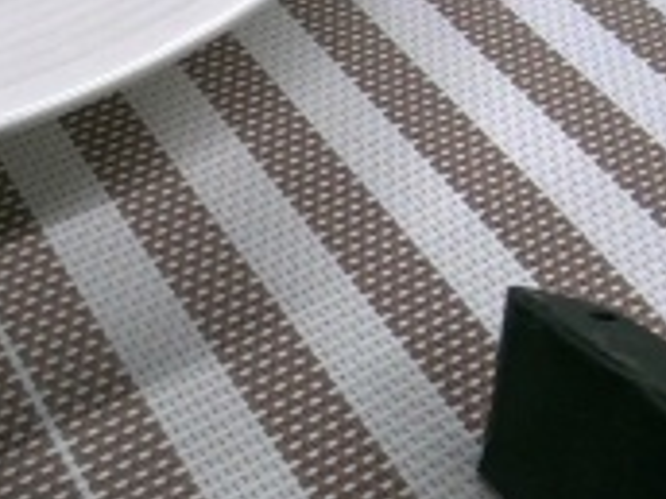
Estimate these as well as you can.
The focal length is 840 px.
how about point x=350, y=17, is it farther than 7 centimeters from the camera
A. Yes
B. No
A.
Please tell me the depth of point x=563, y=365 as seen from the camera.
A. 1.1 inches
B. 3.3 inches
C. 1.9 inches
B.
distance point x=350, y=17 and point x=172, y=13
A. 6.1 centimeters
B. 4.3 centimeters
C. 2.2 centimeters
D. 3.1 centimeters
A.
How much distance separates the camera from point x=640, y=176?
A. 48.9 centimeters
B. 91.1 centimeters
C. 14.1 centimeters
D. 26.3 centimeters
C.
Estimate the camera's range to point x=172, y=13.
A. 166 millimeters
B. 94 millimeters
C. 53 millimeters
B.
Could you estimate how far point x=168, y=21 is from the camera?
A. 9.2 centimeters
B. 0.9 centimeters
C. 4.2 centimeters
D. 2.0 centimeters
A.
